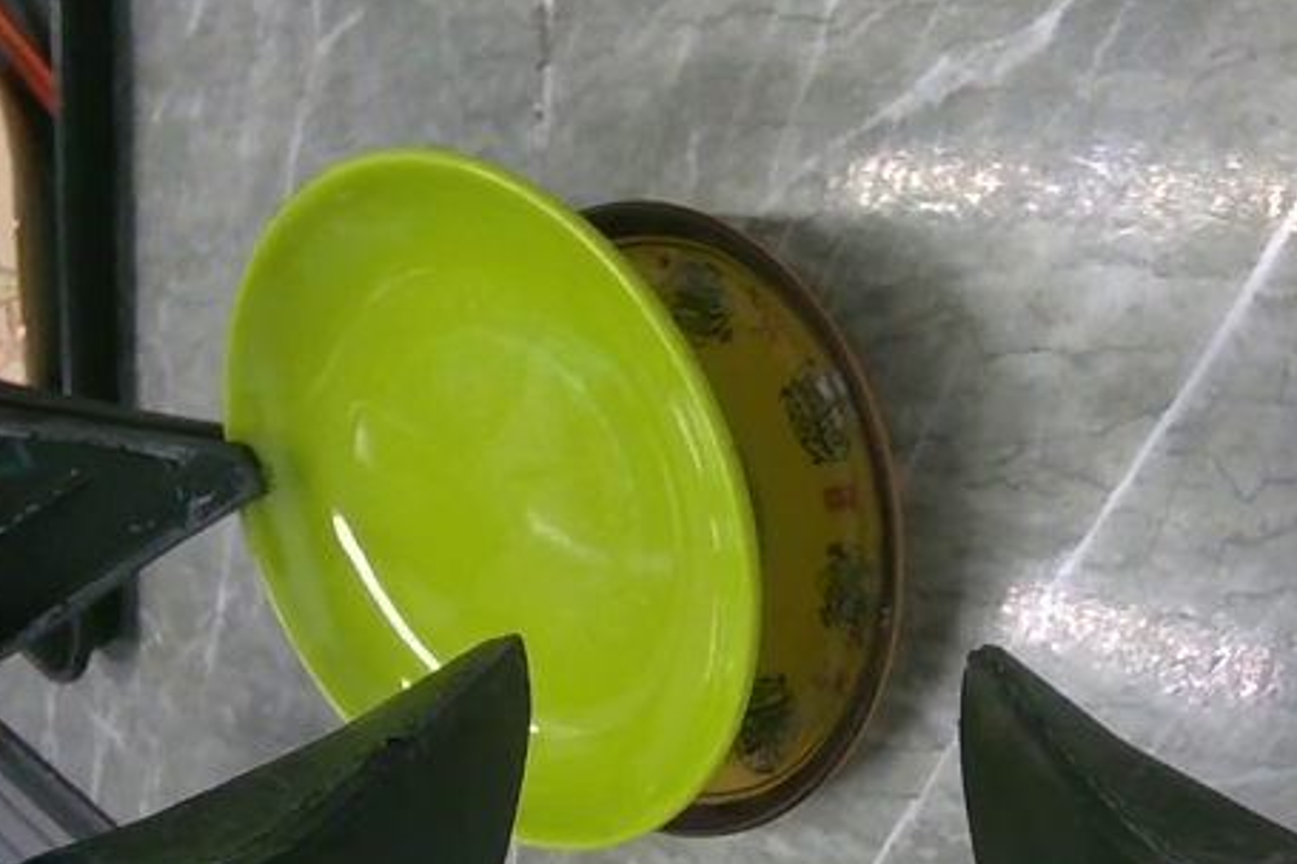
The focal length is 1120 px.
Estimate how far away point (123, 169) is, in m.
0.44
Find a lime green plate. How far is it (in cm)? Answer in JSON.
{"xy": [480, 414], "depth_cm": 25.1}
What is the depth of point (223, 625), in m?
0.45
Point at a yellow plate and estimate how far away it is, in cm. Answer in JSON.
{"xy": [776, 363], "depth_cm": 25.1}
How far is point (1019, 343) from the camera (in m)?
0.22
